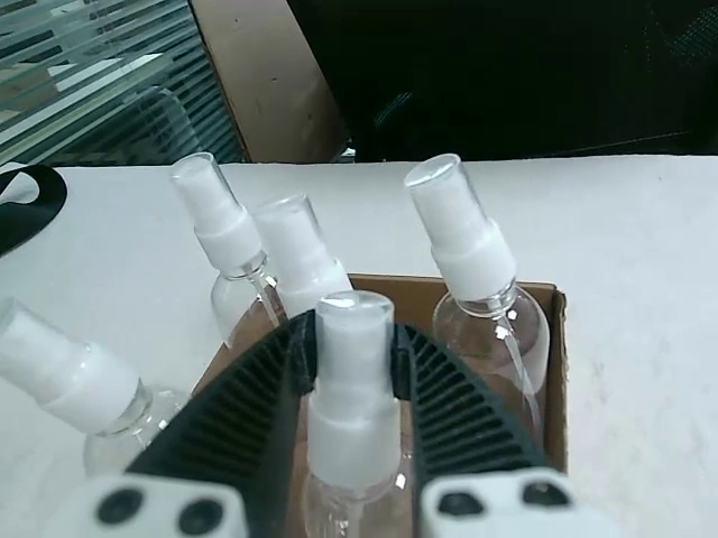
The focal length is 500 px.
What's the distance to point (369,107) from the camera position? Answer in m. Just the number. 0.561
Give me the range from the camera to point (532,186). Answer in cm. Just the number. 40.3
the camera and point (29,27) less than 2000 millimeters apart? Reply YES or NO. YES.
